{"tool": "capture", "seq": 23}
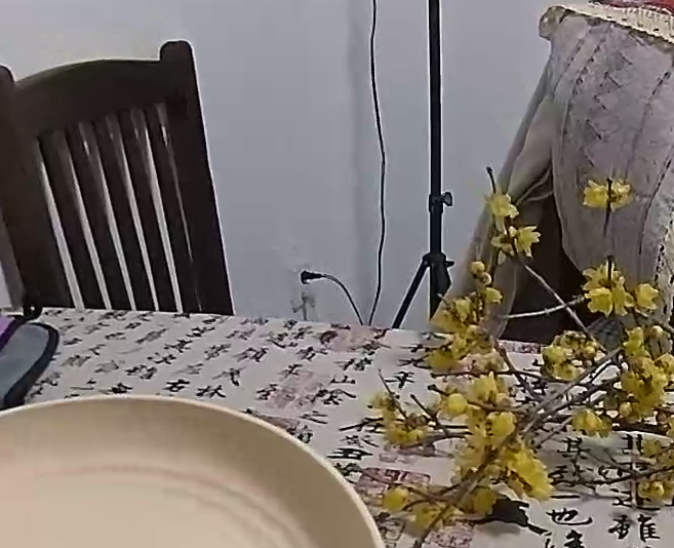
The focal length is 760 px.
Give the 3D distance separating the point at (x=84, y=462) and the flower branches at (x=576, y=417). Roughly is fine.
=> It comes to 0.24 m.
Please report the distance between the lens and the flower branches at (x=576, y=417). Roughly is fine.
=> Somewhere near 0.36 m.
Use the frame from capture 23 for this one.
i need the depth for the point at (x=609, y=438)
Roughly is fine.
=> Roughly 0.42 m.
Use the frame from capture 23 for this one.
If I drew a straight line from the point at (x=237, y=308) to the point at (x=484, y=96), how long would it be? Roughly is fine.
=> About 0.75 m, straight-line.
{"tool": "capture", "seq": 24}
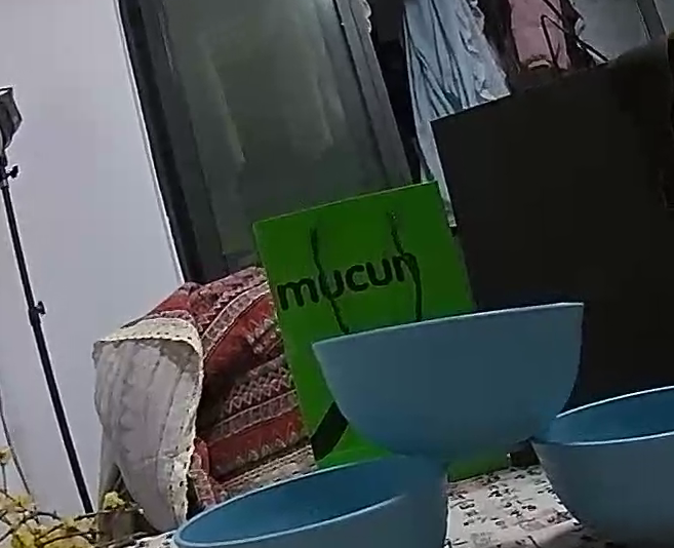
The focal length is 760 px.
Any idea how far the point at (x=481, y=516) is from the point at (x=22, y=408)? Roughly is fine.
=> Around 1.70 m.
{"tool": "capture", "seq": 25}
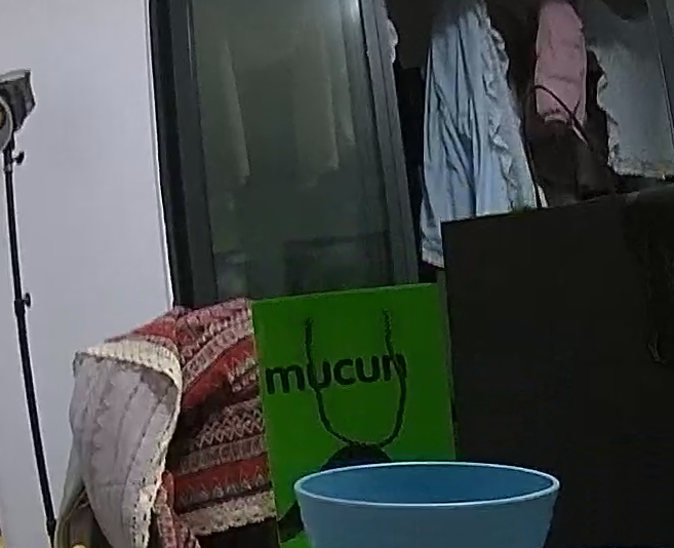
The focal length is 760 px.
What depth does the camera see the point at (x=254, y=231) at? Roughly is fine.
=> I'd say 2.32 m.
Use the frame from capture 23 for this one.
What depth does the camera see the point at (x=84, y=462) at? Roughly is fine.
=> Looks like 0.23 m.
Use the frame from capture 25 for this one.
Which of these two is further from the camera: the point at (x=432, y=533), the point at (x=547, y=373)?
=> That would be the point at (x=547, y=373).
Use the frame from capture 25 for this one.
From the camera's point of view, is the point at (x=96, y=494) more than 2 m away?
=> No.
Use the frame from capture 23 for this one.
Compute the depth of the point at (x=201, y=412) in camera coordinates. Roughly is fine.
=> That's 0.22 m.
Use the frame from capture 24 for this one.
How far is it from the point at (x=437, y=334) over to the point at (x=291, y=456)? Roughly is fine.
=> I get 0.93 m.
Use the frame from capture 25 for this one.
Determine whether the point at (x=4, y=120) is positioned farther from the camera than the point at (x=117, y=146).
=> No.
